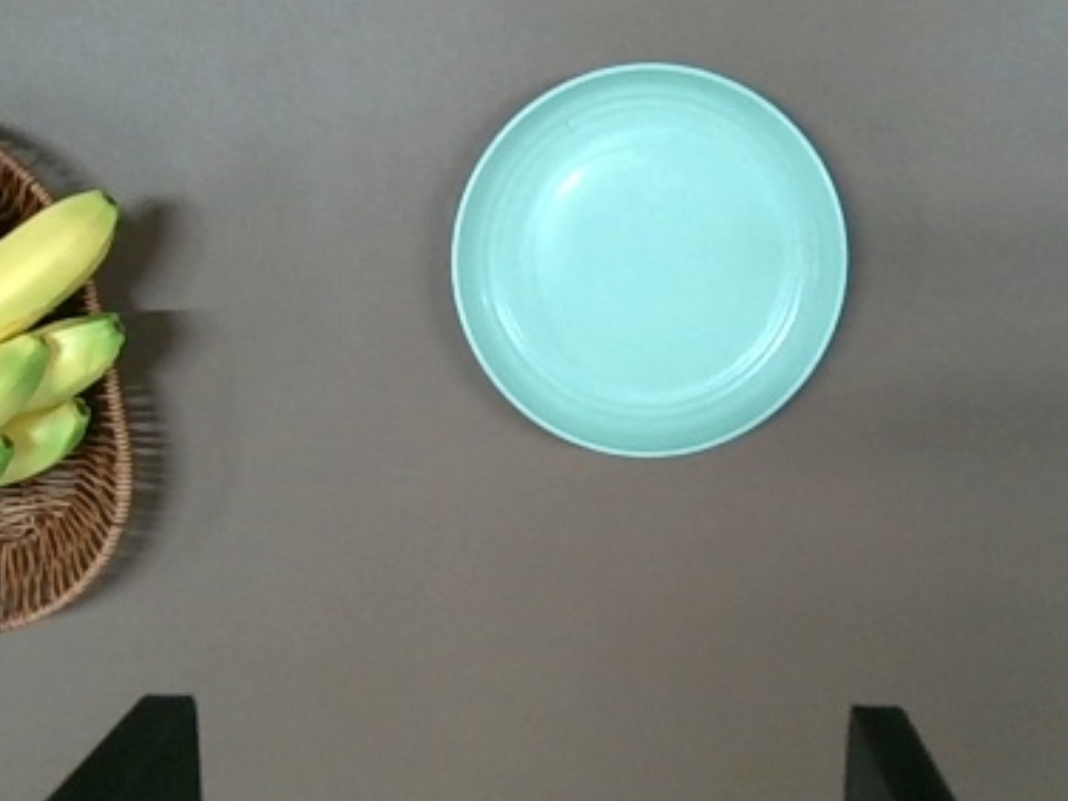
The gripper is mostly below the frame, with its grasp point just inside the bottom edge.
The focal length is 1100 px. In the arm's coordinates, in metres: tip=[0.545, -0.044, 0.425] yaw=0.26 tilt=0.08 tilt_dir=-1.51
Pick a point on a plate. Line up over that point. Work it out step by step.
Plate: pixel (651, 257)
Where the gripper would land: (587, 341)
Gap right in the picture ~ 0.033 m
Gap up in the picture ~ 0.044 m
Picture right, in the arm's axes = (cos(yaw), sin(yaw)) = (cos(0.26), sin(0.26)) = (0.966, 0.257)
Picture up, in the arm's axes = (-sin(yaw), cos(yaw)) = (-0.257, 0.966)
Move = gap right * picture right + gap up * picture up = 0.033 * (0.966, 0.257) + 0.044 * (-0.257, 0.966) = (0.021, 0.051) m
New position = tip + move = (0.545, -0.044) + (0.021, 0.051) = (0.566, 0.007) m
Length of the move = sqrt(0.021**2 + 0.051**2) = 0.055 m
Lined up before moving (within 0.02 m)? 0.055 >= 0.02, so no
